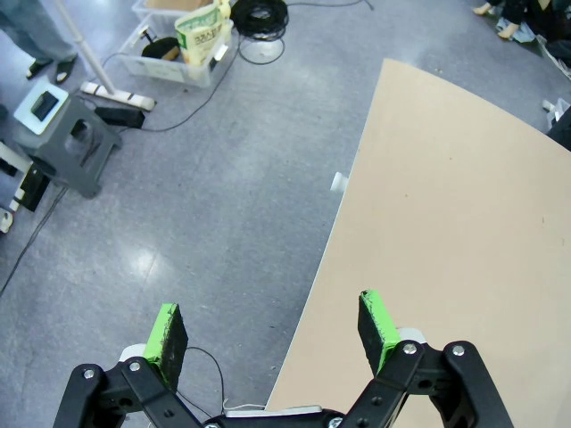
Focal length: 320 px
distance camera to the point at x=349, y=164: 139 cm.
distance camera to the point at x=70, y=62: 167 cm.
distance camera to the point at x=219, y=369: 116 cm.
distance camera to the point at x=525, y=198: 40 cm.
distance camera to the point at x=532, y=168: 41 cm.
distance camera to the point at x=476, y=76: 158 cm.
